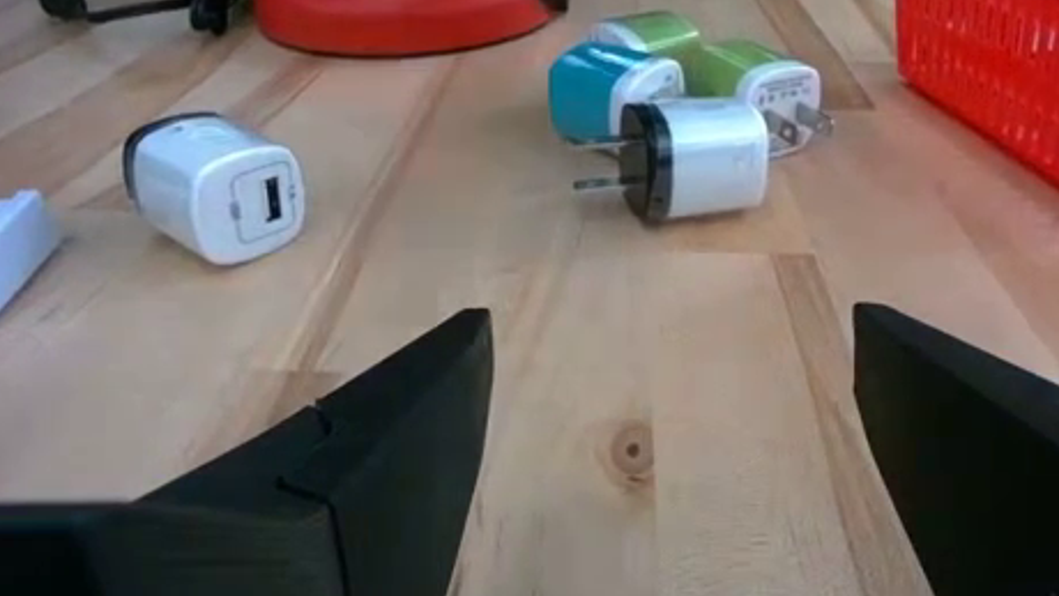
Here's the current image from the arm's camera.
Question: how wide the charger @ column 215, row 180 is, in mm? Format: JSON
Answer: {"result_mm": 32}

